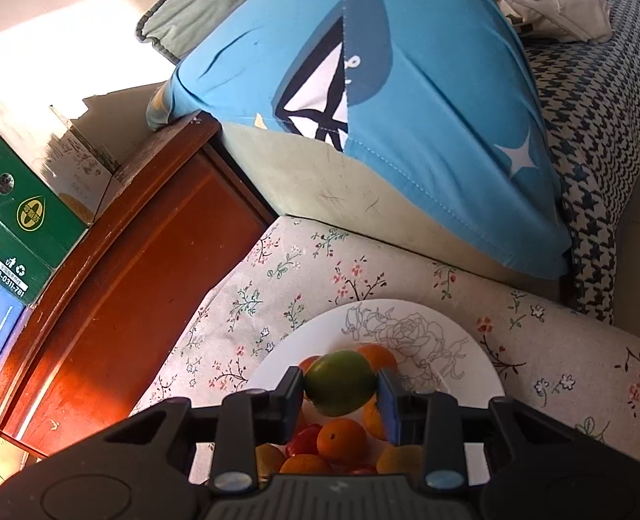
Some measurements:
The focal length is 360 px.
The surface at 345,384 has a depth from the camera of 12.6 cm.
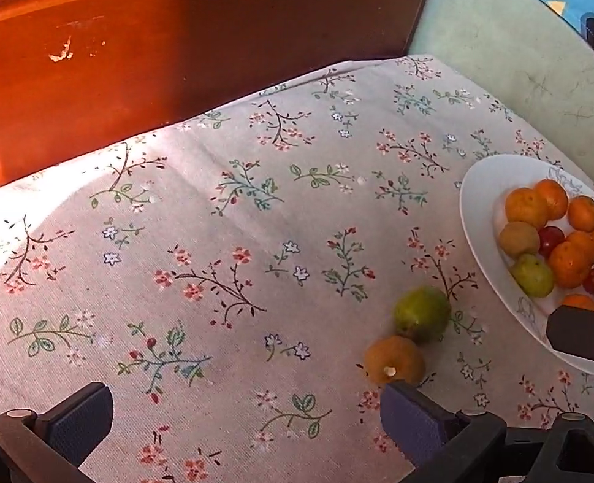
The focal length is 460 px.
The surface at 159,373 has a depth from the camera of 19.7 cm.
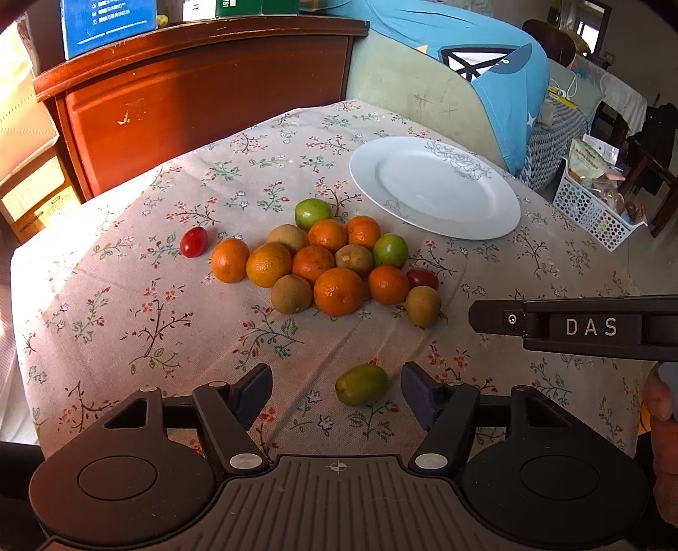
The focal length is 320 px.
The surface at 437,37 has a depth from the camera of 33.1 cm.
